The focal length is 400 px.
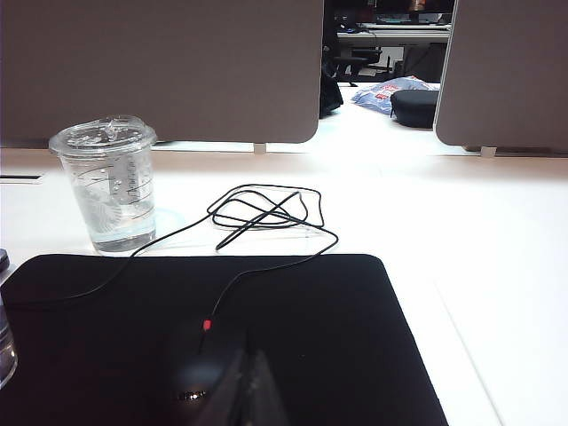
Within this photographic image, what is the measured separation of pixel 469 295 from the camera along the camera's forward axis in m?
0.381

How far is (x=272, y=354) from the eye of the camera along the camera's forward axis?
304 millimetres

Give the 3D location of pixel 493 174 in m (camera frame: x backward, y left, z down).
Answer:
(-0.667, -0.337, -0.061)

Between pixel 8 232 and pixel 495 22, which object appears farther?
pixel 495 22

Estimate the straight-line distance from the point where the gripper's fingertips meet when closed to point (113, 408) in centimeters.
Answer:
20.9

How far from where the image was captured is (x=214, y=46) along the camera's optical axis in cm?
63.2

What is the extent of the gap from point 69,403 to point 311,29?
574 mm

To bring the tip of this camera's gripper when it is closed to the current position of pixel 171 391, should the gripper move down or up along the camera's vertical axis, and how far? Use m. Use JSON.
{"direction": "down", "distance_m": 0.076}

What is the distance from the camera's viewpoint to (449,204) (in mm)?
557

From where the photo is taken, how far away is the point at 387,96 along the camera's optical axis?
100.8 cm

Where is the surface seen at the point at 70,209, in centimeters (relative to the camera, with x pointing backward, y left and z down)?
(-51.2, 27.6, -0.2)

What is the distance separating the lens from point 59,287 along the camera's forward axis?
0.367 m

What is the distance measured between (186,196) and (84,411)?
1.111 feet

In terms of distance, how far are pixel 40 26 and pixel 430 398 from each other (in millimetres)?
714

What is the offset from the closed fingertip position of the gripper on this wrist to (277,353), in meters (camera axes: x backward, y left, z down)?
(-0.209, 0.000, 0.070)

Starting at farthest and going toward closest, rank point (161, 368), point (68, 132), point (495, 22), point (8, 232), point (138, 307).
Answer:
point (495, 22) > point (8, 232) > point (68, 132) > point (138, 307) > point (161, 368)

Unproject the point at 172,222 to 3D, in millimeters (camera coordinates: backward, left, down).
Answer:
(-493, 142, 13)

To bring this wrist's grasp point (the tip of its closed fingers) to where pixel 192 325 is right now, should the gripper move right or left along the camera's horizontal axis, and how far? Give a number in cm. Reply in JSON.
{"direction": "left", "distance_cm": 6.4}

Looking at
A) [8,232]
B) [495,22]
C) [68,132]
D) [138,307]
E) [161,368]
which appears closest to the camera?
[161,368]

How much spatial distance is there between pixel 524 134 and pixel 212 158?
0.549 m

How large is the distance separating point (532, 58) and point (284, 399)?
661mm

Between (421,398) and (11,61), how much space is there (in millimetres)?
738

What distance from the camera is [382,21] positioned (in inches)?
118.64

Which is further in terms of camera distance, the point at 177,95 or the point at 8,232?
the point at 177,95

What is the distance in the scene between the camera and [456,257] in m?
0.438

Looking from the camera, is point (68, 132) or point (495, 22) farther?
point (495, 22)

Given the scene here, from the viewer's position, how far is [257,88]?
0.663 m
